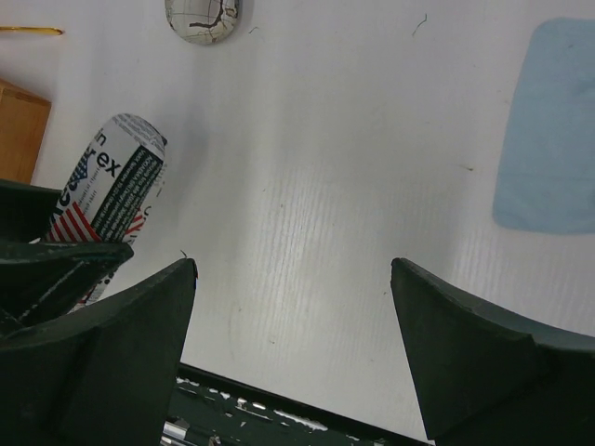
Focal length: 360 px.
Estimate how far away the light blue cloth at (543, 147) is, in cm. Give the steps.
True span: about 13.7 cm
Opposite edges: (543, 23), (543, 231)
Span in pixels = 231 - 23 = 208 px
Distance = focal length * true span / span in pixels = 360 * 13.7 / 208 = 23.7 cm
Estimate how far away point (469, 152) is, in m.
0.254
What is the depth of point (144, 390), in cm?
9.9
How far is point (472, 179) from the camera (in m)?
0.254
